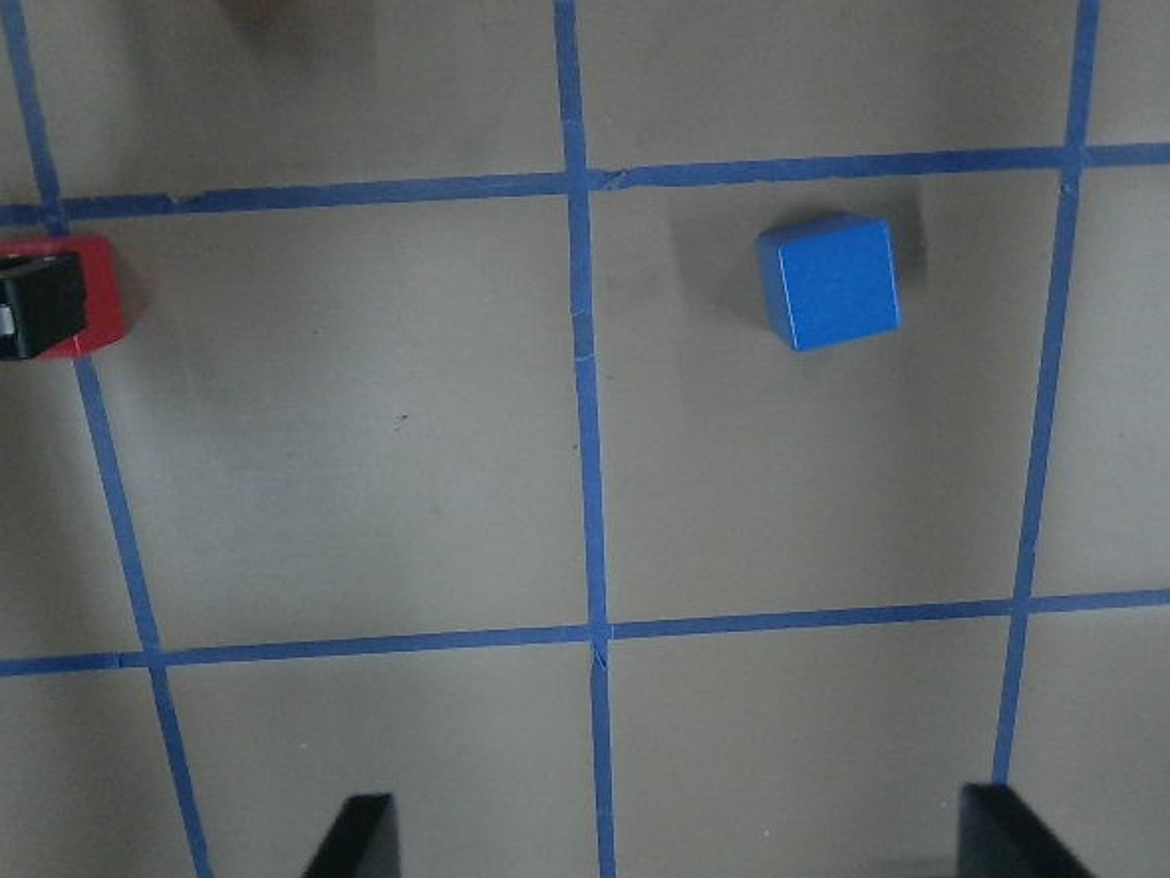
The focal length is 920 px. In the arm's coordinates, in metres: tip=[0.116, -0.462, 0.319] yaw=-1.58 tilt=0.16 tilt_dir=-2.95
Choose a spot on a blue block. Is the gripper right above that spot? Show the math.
Blue block: at (827, 267)
Going straight down, the gripper lands at: (606, 421)
Gap right in the image: about 0.096 m
Gap up in the image: about 0.078 m
Image right, in the arm's axes = (cos(yaw), sin(yaw)) = (cos(-1.58), sin(-1.58)) = (-0.009, -1.000)
Image up, in the arm's axes = (-sin(yaw), cos(yaw)) = (1.000, -0.009)
Move = gap right * image right + gap up * image up = 0.096 * (-0.009, -1.000) + 0.078 * (1.000, -0.009) = (0.077, -0.097) m
Target = tip + move = (0.116, -0.462) + (0.077, -0.097) = (0.193, -0.559) m
Length of the move = sqrt(0.077^2 + (-0.097)^2) = 0.124 m
Lined up (within 0.02 m)? 0.124 >= 0.02, so no
